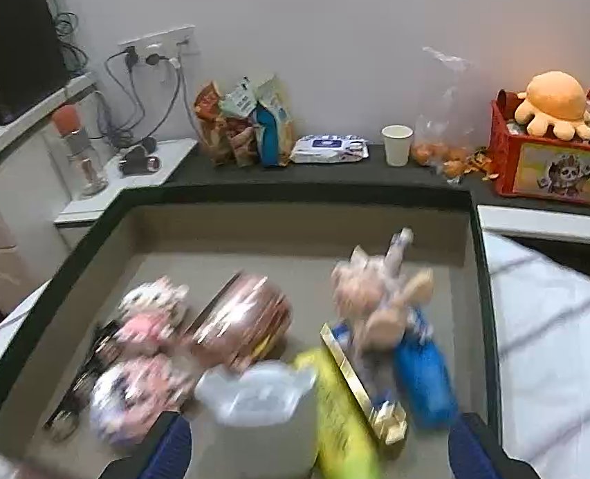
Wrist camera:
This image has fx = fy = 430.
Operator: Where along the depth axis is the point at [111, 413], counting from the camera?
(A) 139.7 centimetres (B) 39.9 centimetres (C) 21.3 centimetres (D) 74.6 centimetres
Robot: C
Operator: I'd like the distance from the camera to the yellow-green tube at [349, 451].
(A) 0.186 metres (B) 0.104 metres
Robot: A
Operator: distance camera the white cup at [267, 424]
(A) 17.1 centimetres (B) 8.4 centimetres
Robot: A
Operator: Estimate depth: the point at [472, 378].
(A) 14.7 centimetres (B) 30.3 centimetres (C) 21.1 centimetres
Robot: C
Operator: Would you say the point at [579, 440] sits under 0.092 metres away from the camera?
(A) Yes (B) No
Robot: B
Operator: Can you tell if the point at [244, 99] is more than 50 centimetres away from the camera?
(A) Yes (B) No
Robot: A
